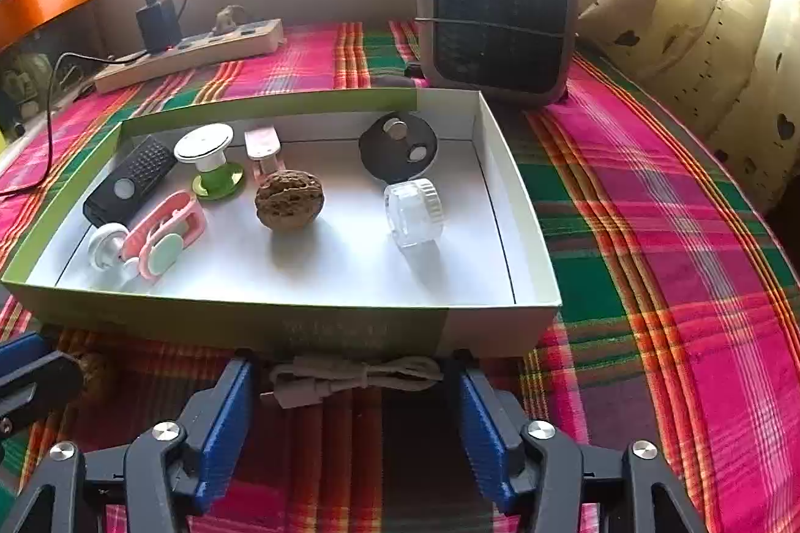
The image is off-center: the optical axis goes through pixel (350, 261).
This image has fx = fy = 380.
Prompt: Please provide the camera-relative position of the walnut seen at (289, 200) as an (x, y, z) triple in cm, using the convention x right, y down, z forward.
Response: (-2.6, -2.7, 16.1)

